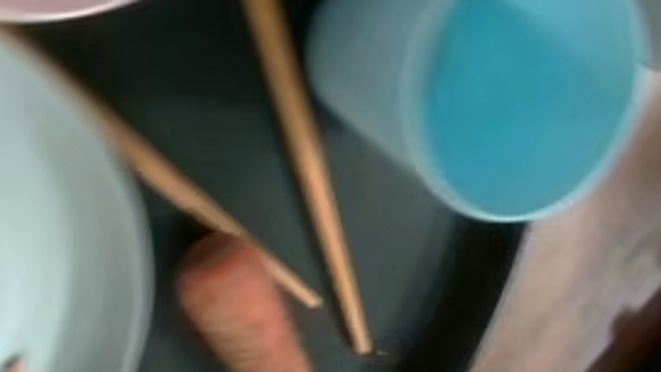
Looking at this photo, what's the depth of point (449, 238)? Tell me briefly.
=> That's 328mm.
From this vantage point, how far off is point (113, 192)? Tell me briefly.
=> I'd estimate 246mm.
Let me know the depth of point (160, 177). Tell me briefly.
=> Roughly 259mm from the viewpoint.
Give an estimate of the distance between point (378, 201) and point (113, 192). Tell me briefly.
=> Approximately 106mm.
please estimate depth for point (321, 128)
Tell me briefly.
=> Maybe 288mm.
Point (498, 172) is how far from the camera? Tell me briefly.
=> The camera is 241mm from point (498, 172).
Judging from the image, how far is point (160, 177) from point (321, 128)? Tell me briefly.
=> ~63mm
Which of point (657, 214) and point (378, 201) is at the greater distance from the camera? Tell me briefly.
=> Point (657, 214) is further away.
